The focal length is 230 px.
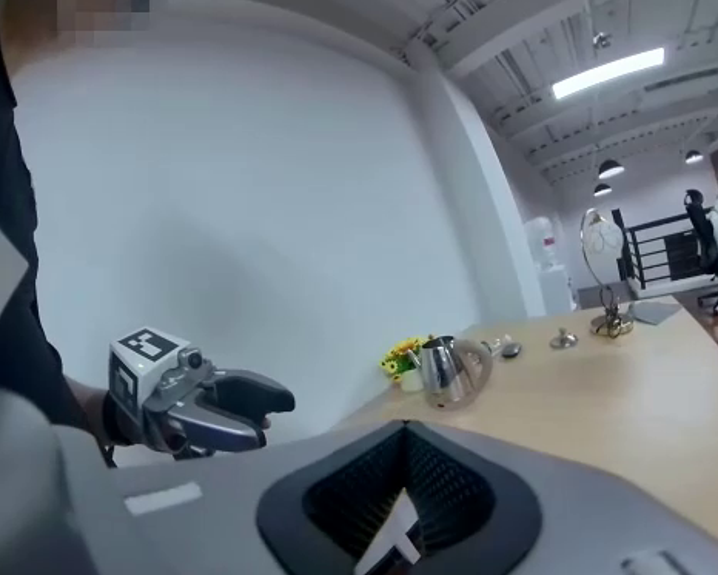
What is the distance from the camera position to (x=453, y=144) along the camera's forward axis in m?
1.344

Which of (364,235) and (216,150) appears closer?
(216,150)

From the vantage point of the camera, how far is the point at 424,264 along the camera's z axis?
1.107 metres

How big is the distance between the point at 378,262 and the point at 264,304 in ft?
1.541

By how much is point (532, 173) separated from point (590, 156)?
1.889 meters

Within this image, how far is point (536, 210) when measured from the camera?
3.080 m

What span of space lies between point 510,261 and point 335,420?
1294 mm

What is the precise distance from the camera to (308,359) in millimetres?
701

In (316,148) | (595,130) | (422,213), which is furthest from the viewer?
(595,130)

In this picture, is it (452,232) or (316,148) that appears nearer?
(316,148)

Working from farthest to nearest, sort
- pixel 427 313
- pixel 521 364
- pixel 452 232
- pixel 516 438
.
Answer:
pixel 452 232, pixel 427 313, pixel 521 364, pixel 516 438

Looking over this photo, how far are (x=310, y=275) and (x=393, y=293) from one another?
1.170 feet

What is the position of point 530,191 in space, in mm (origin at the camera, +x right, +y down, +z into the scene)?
(2740, -1673, 3076)

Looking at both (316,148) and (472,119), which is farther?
(472,119)

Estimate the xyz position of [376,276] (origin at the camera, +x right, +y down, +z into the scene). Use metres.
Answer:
(0.069, -0.043, 0.924)

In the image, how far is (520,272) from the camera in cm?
125.8

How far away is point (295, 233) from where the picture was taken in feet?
2.550

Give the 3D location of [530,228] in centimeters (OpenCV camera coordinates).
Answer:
(145.0, -54.7, 165.0)

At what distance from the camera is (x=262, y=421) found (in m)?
0.249

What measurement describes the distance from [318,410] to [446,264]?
96.0 cm

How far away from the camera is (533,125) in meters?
2.265

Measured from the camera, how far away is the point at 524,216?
8.297ft

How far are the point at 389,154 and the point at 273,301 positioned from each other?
953mm
